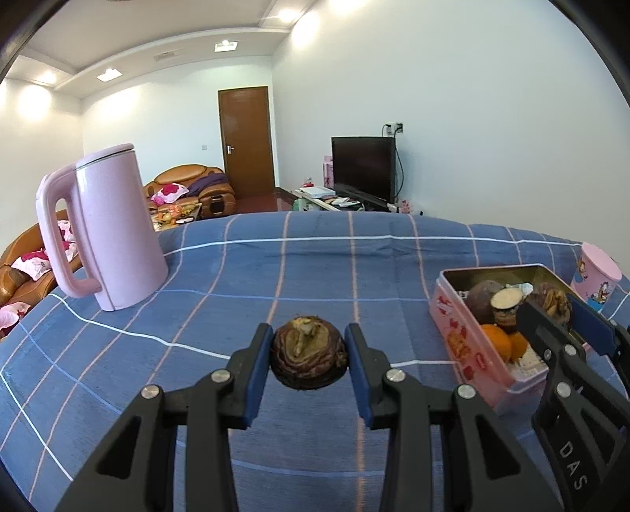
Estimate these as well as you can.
From the viewpoint of this photo, the surface at x=343, y=313 is 24.7 centimetres away.
In the comparison between the surface at x=231, y=227 and the surface at x=403, y=328, the closer to the camera is the surface at x=403, y=328.
The camera sees the surface at x=447, y=189 at a depth of 116.8 centimetres.
Between the surface at x=151, y=396 and the surface at x=253, y=76, the nearer to the camera turns out to be the surface at x=151, y=396.
